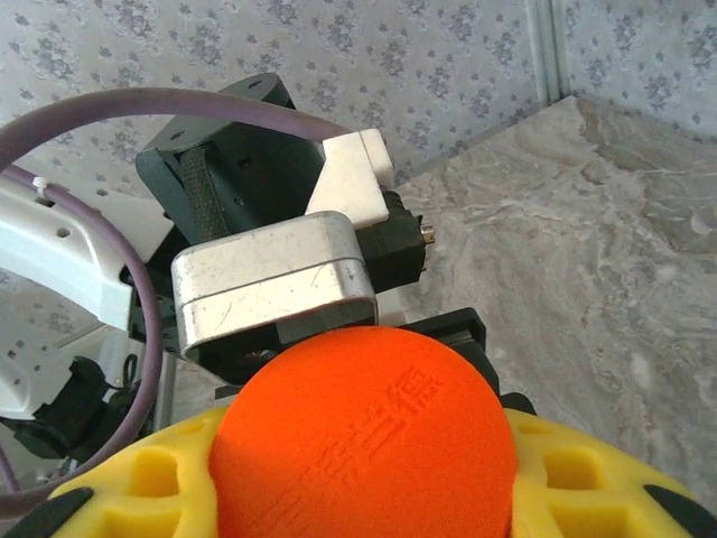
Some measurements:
Prompt: I need to know which is nearer the camera, the point at (381,206) or the point at (134,250).
Options: the point at (134,250) | the point at (381,206)
Response: the point at (381,206)

Prompt: Check: the point at (486,389) nearer than 5 cm to camera?
Options: Yes | No
Response: No

Prompt: What's the camera's distance to the point at (313,429)?
Options: 4.5 cm | 7.3 cm
Response: 7.3 cm

Prompt: please estimate depth for the point at (335,43)
Options: 203.5 cm | 61.9 cm | 112.2 cm
Response: 61.9 cm

Prompt: Answer this for the image: the point at (384,277) closer to the camera than the point at (156,408)?
Options: Yes | No
Response: Yes

Prompt: how far is the point at (384,277) from the point at (486,389) in real life
Options: 1.9 cm | 4.1 cm | 0.9 cm
Response: 4.1 cm

